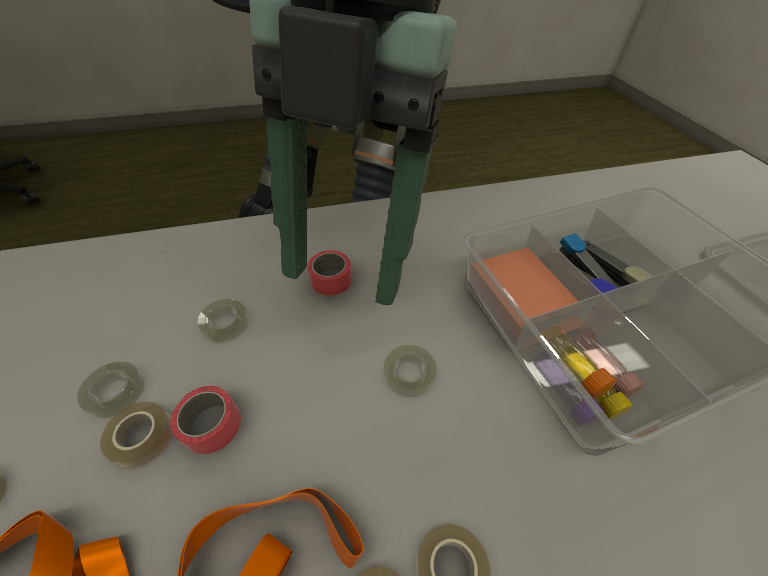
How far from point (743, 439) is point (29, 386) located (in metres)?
0.578

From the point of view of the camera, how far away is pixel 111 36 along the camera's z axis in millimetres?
1856

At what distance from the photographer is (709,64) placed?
2065 mm

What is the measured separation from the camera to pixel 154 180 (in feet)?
5.998

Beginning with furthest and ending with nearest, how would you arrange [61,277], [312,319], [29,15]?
[29,15] > [61,277] > [312,319]

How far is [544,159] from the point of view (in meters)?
2.021

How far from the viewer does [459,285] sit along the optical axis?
1.277 feet

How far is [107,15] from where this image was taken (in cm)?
179.5

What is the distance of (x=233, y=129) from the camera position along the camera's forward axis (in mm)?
2194

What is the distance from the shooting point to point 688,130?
2.224 metres

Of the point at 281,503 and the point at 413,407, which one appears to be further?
the point at 413,407

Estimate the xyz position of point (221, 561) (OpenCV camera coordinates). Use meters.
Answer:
(-0.102, 0.172, 0.232)

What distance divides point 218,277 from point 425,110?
0.313 metres

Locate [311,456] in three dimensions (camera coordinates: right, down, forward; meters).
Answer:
(-0.054, 0.125, 0.274)

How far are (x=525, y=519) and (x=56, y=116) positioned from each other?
2.851 metres

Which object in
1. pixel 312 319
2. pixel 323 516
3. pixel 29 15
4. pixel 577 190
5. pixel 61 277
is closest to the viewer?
pixel 323 516

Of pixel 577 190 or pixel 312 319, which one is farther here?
pixel 577 190

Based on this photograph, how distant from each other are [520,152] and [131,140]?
2200 millimetres

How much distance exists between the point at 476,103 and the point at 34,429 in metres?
2.744

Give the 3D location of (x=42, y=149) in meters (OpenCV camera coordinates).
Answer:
(-1.862, -0.755, 2.008)

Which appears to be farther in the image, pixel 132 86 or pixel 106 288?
pixel 132 86

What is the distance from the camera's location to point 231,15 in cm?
191.1

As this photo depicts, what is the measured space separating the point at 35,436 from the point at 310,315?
0.743 ft
